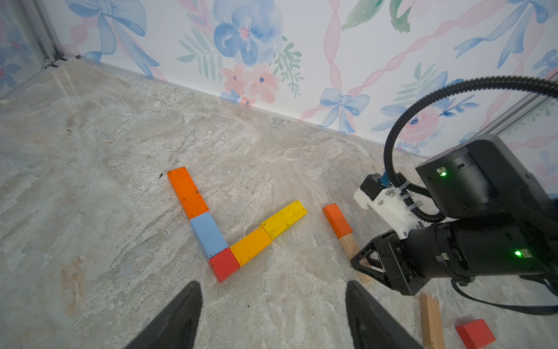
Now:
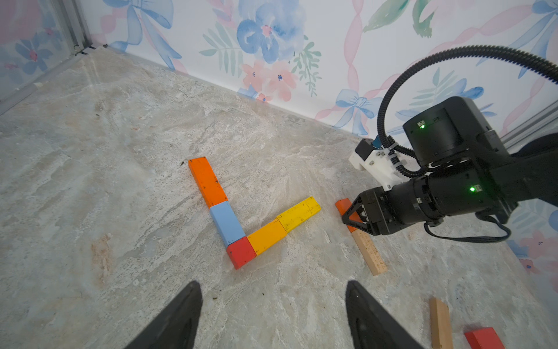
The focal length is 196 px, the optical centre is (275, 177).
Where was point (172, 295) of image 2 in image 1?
[151, 316]
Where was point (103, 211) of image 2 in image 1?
[75, 233]
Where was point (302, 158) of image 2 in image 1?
[287, 160]
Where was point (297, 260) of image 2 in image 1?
[284, 267]
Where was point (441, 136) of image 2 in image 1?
moved
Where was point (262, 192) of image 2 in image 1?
[246, 200]
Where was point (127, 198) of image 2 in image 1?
[101, 216]
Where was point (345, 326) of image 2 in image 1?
[335, 332]
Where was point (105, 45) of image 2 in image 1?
[78, 56]
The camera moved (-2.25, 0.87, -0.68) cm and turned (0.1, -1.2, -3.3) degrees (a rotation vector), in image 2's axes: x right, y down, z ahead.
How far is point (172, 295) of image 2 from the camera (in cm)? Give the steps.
Same point in image 1: (151, 316)
Lens distortion: small, but non-square pixels can throw off triangulation
Depth ≈ 22.7 cm
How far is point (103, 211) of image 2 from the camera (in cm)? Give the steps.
Same point in image 1: (75, 233)
Lens distortion: small
Without the rotation = (75, 233) rotated by (-0.1, 1.2, 3.3) degrees = (80, 221)
Shift in x = 80 − 103 = -23 px
Pixels from centre = 80 − 275 = -195 px
Depth = (focal length × move right − pixels from centre × move ahead) / shift = (196 × (-2.25) − (-195) × (-0.68)) / (-23) = (-441 − 132.6) / (-23) = -573.6 / (-23) = 24.9 cm
